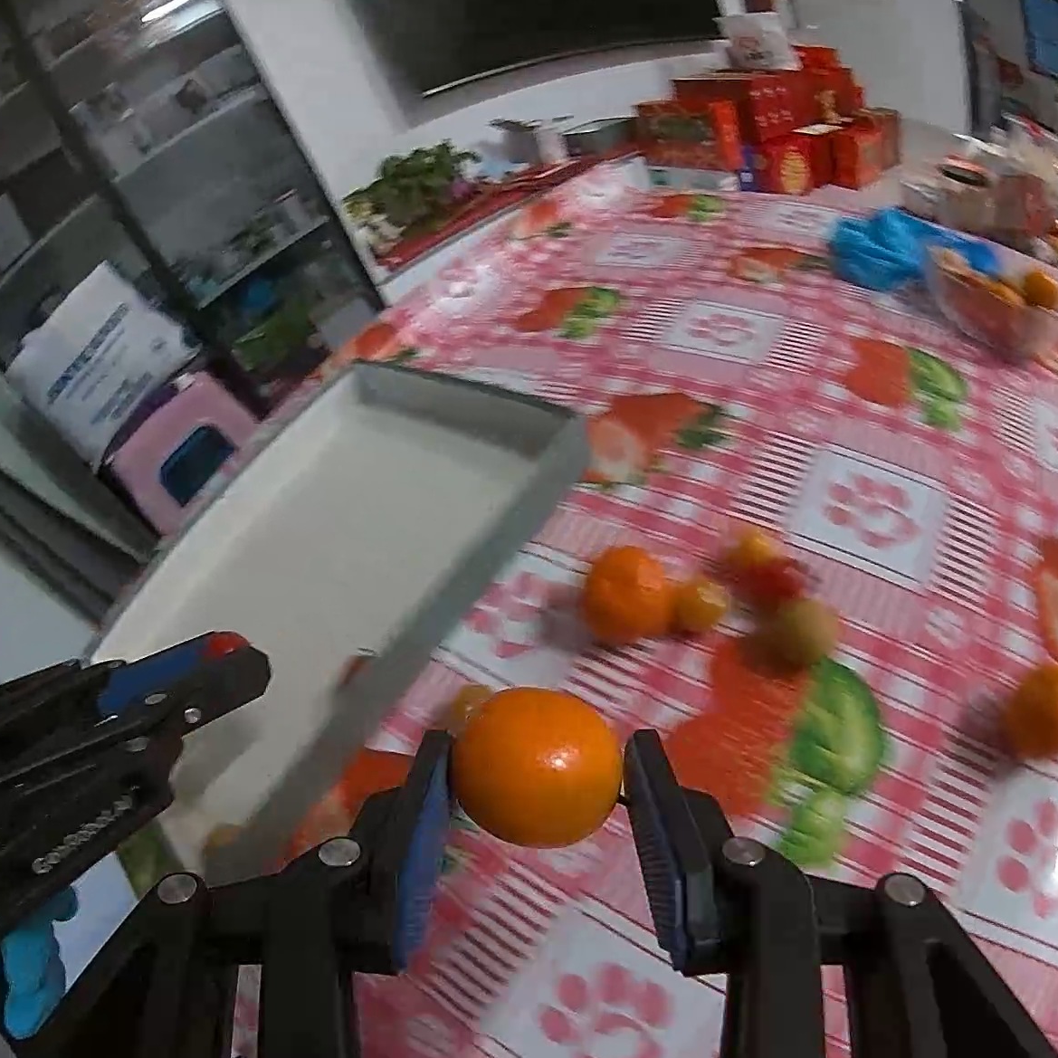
Against the grey-walled white tray seen at (373, 522), in depth from the camera, the small red tomato seen at (776, 583) is closer.
depth from camera, the orange seen at (534, 763) vs the small red tomato seen at (776, 583): closer
Left/right direction to push the orange seen at (534, 763) to the small red tomato seen at (776, 583): right.
Since the small red tomato seen at (776, 583) won't move, the grey-walled white tray seen at (373, 522) must go to the right in the image to meet it.
Toward the grey-walled white tray seen at (373, 522), the orange seen at (534, 763) must move in the image in this vertical direction: up.
Considering only the image's vertical axis, the way the small red tomato seen at (776, 583) lies from the orange seen at (534, 763) is up.
